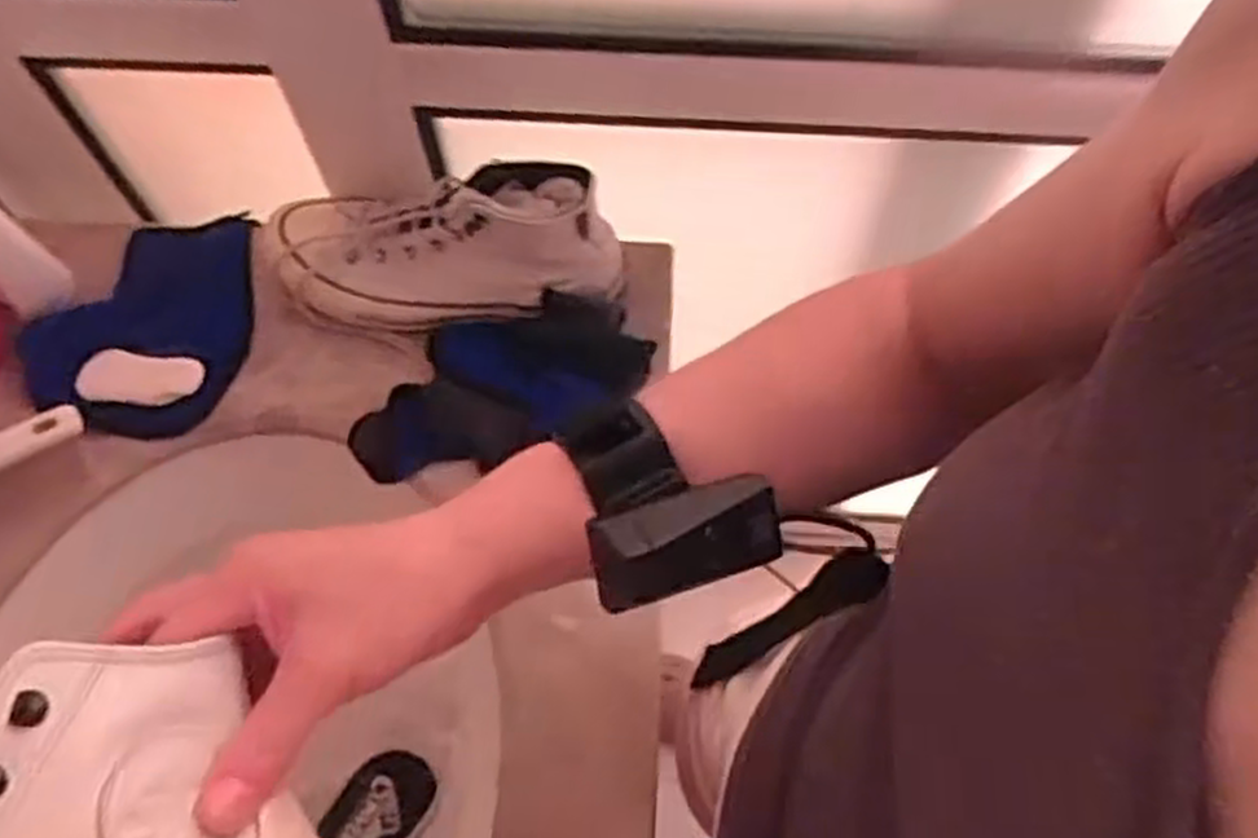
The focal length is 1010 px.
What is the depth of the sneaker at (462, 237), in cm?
69.6
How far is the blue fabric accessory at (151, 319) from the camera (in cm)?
72.8
